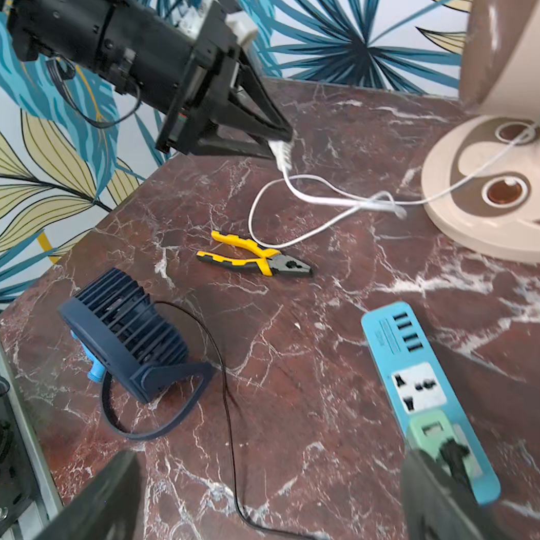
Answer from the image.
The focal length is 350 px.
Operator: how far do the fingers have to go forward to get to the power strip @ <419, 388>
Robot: about 15.7 centimeters
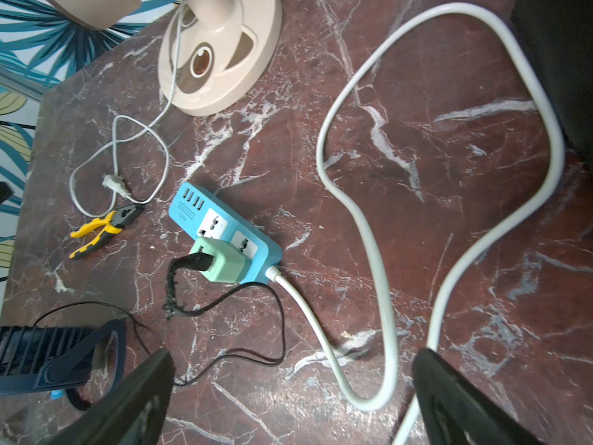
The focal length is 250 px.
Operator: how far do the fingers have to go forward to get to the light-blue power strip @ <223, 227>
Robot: about 18.8 centimeters
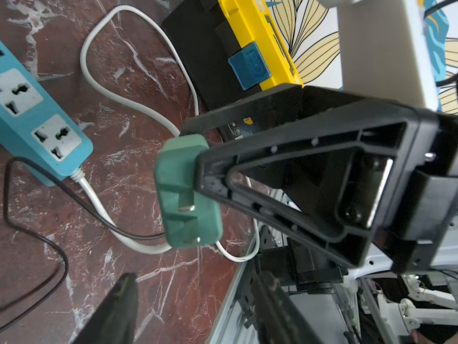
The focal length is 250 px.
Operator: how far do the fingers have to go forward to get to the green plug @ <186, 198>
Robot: about 2.2 centimeters
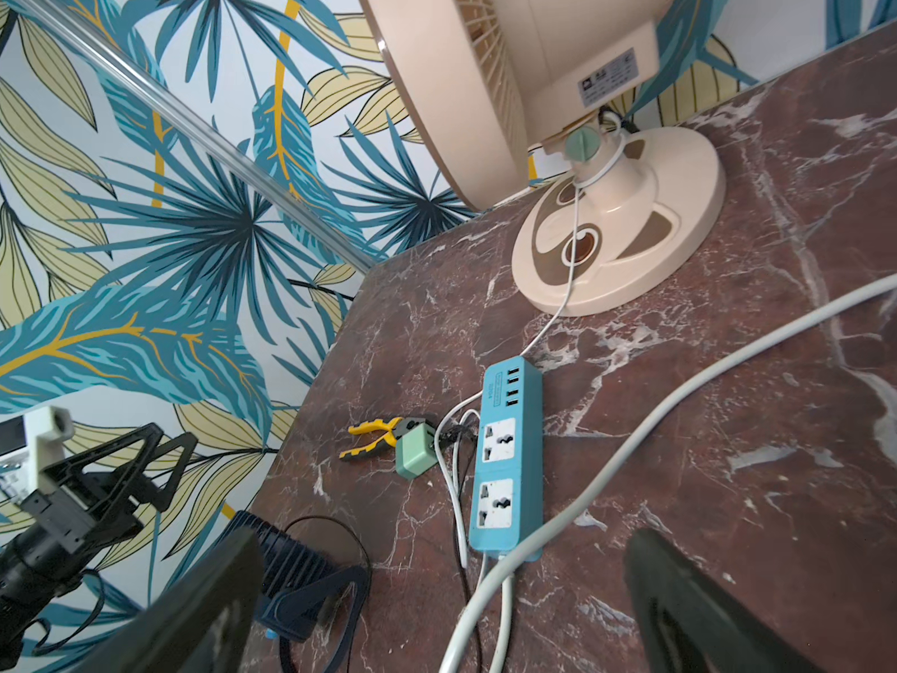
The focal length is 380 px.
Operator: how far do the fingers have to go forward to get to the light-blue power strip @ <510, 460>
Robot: about 17.3 centimeters
